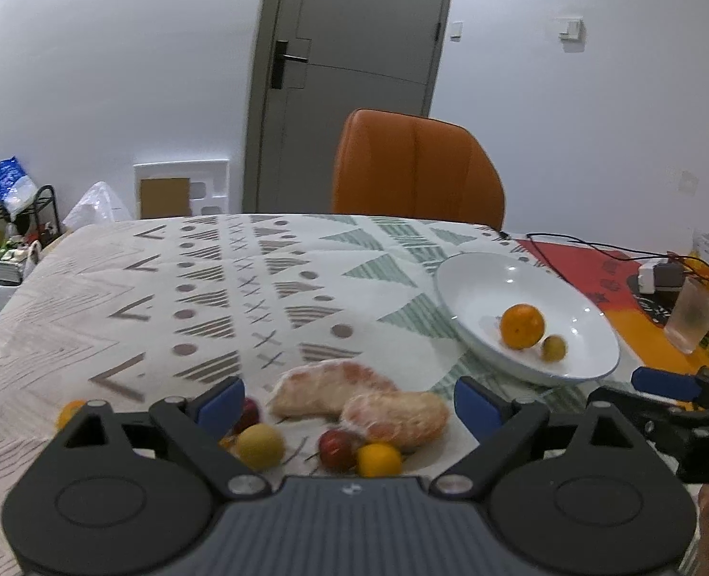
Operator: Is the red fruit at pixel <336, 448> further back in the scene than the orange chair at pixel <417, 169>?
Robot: no
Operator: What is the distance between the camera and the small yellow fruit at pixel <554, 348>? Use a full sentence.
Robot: The depth at the small yellow fruit at pixel <554, 348> is 27.8 cm.
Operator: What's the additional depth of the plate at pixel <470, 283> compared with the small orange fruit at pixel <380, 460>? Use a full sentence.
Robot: The additional distance from the camera to the plate at pixel <470, 283>, beyond the small orange fruit at pixel <380, 460>, is 18.7 cm.
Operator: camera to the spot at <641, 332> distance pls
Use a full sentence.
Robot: The camera's distance to the spot at <641, 332> comes out to 40.0 cm.
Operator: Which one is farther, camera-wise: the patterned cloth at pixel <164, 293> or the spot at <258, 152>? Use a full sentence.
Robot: Of the two, the patterned cloth at pixel <164, 293> and the spot at <258, 152>, the farther is the spot at <258, 152>.
